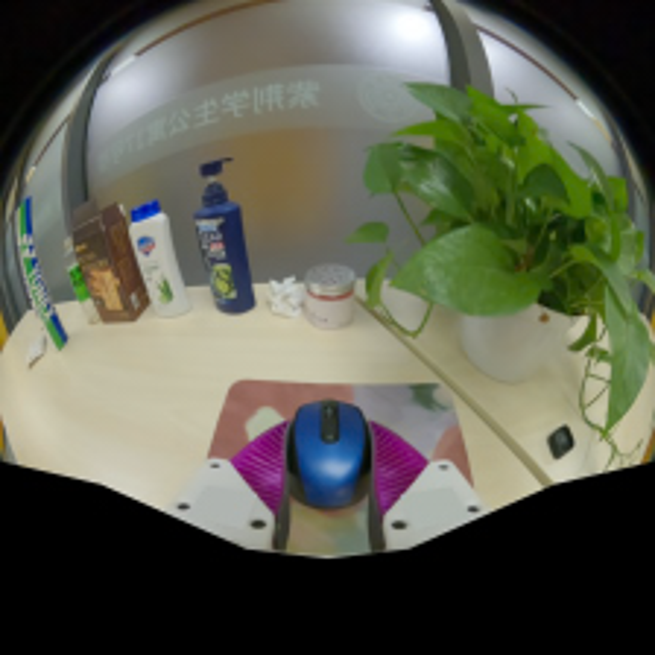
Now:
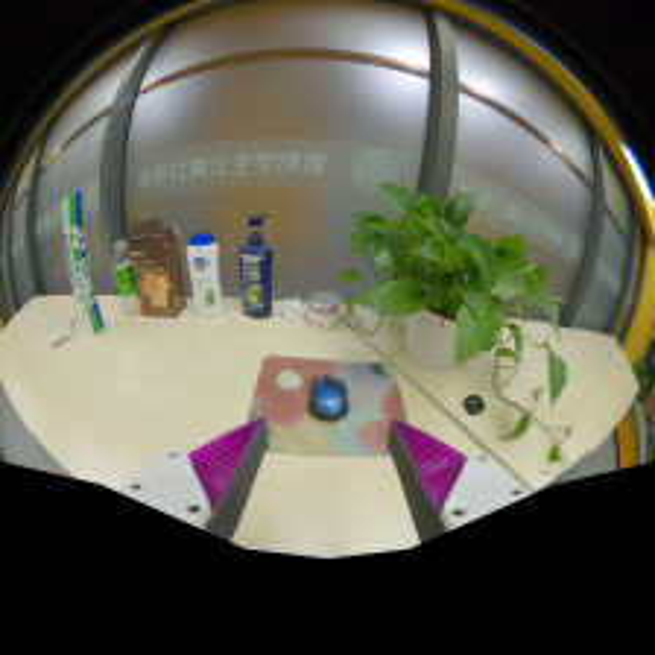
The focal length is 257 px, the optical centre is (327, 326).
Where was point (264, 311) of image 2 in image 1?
[241, 302]
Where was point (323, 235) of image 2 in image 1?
[326, 185]
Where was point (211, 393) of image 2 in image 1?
[153, 447]
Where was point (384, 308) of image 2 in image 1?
[460, 292]
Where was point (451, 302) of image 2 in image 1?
[559, 278]
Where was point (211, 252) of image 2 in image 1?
[158, 226]
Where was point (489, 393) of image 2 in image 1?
[576, 417]
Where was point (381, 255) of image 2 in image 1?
[429, 183]
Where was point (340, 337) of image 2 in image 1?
[360, 338]
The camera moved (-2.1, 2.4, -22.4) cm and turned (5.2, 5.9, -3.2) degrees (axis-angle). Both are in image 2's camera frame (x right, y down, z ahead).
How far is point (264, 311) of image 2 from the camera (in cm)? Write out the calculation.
Match in image 1: (241, 302)
Lens distortion: small
With the camera's turn undone = (241, 302) rotated by (-5.2, -5.9, 3.2) degrees = (212, 319)
Parallax in x = 212 - 264 = -52 px
Pixels from centre = 212 - 327 = -115 px
Depth = (focal length · move right - pixels from centre · move ahead) / parallax = (257 · (-2.1) - (-115) · (-22.4)) / (-52) = (-539.7 - 2576) / (-52) = -3115.7 / (-52) = 59.9 cm
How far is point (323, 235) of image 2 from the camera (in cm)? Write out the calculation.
Match in image 1: (326, 185)
Lens distortion: too large to triangulate
Depth ≈ 68.0 cm
